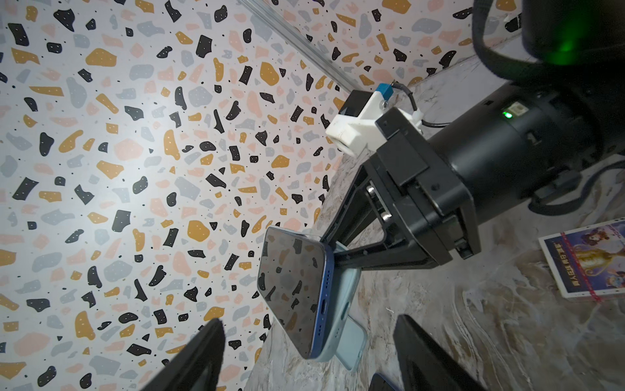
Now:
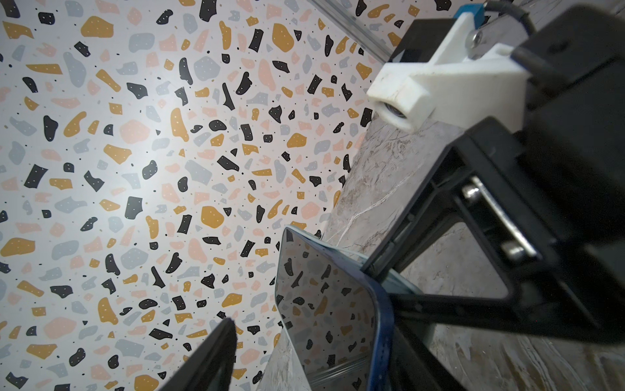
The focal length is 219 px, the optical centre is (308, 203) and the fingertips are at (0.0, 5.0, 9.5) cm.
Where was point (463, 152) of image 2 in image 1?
[366, 167]
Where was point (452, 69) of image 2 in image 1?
[369, 122]
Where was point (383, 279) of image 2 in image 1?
[334, 248]
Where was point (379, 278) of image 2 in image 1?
[330, 246]
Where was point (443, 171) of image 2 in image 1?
[360, 179]
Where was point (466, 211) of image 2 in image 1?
[371, 201]
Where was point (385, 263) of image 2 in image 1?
[332, 235]
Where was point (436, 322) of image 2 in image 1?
[358, 265]
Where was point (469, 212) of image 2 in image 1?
[372, 201]
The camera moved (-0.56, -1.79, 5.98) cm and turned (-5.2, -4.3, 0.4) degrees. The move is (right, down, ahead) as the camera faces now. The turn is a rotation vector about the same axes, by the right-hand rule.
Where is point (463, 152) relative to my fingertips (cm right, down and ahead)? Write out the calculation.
Same point in image 1: (366, 167)
Lens distortion: small
Corrected for the turn = (366, 167) rotated by (5.2, 4.3, -0.4) degrees = (385, 145)
Shift in x = 385 - 463 = -78 px
Pixels from centre = 385 - 308 = 77 px
Depth = (focal length · move right - pixels from centre · move ahead) / shift = (219 · (-0.56) - 77 · 5.98) / (-78) = (-122.64 - 460.46) / (-78) = -583.1 / (-78) = 7.5 cm
Right of the camera = (x - centre x) · depth / focal length = (463 - 308) · 7.5 / 219 = 5.3 cm
Down from the camera = (y - centre y) · depth / focal length = (152 - 203) · 7.5 / 219 = -1.7 cm
From the fingertips = (right, down, depth) - fingertips = (5.3, -1.7, 7.5) - (0.0, 5.0, 9.5) = (5.3, -6.7, -2.0) cm
If I closed now, would that point be between the fingertips? no
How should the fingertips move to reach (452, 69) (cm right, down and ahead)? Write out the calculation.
Same point in image 1: (369, 122)
Lens distortion: small
Corrected for the turn = (369, 122) rotated by (5.2, 4.3, -0.4) degrees = (389, 96)
Shift in x = 389 - 452 = -63 px
Pixels from centre = 389 - 308 = 81 px
Depth = (focal length · move right - pixels from centre · move ahead) / shift = (219 · (-0.56) - 81 · 5.98) / (-63) = (-122.64 - 484.38) / (-63) = -607.02 / (-63) = 9.6 cm
Right of the camera ≈ 6.3 cm
Down from the camera ≈ -5.5 cm
From the fingertips = (right, down, depth) - fingertips = (6.3, -5.5, 9.6) - (0.0, 5.0, 9.5) = (6.3, -10.5, 0.1) cm
If I closed now, would that point be between the fingertips? no
